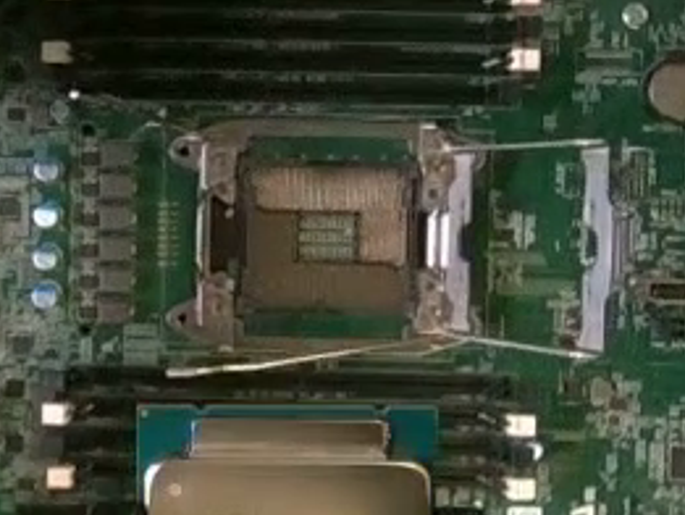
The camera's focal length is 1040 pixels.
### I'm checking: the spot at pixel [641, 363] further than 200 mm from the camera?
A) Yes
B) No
A)

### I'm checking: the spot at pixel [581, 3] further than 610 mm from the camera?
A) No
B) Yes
A)

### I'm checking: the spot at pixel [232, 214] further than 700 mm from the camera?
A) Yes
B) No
B)

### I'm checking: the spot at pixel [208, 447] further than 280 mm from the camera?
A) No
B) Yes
A)

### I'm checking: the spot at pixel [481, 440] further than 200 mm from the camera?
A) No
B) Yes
B)

